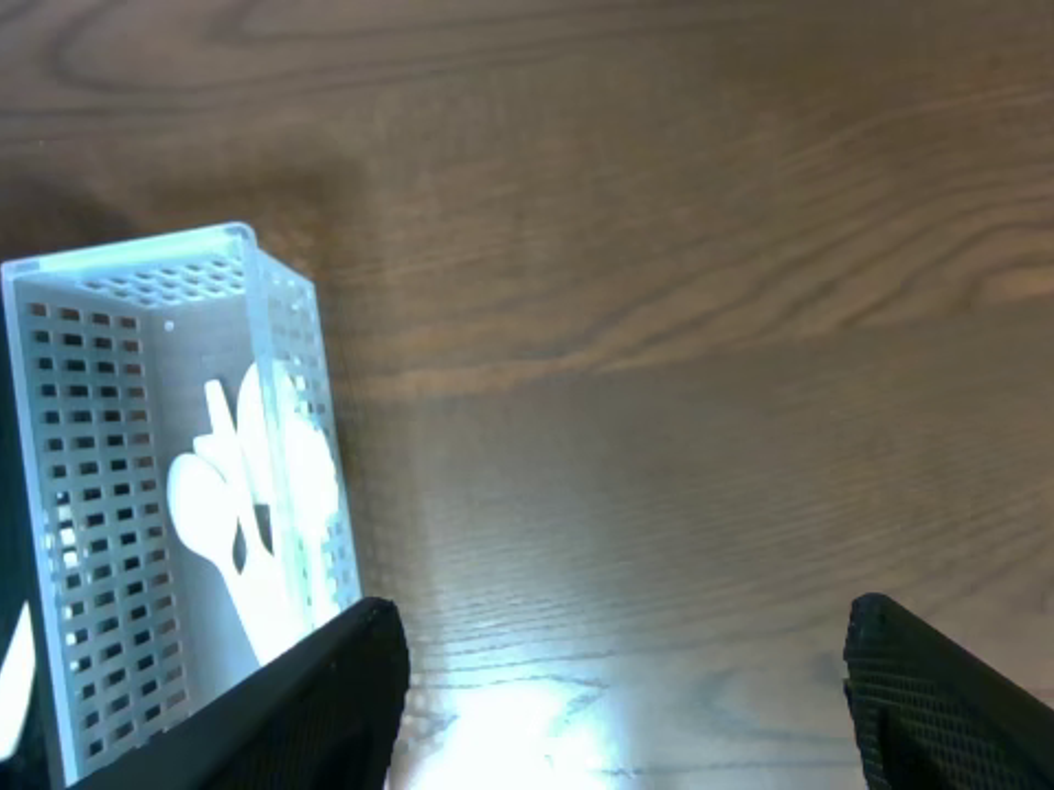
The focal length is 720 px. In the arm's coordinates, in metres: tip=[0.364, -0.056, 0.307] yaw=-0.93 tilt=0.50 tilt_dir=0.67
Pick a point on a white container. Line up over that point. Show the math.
White container: at (148, 317)
Going straight down, the gripper lands at: (625, 489)
Offset right in the image: about -0.280 m
Offset up in the image: about 0.099 m
Image right, in the arm's axes = (cos(yaw), sin(yaw)) = (cos(-0.93), sin(-0.93)) = (0.598, -0.802)
Image up, in the arm's axes = (-sin(yaw), cos(yaw)) = (0.802, 0.598)
Move = offset right * image right + offset up * image up = -0.280 * (0.598, -0.802) + 0.099 * (0.802, 0.598) = (-0.088, 0.284) m
New position = tip + move = (0.364, -0.056) + (-0.088, 0.284) = (0.276, 0.228) m
Length of the move = sqrt((-0.088)^2 + 0.284^2) = 0.297 m
Lined up before moving (within 0.02 m)? 0.297 >= 0.02, so no
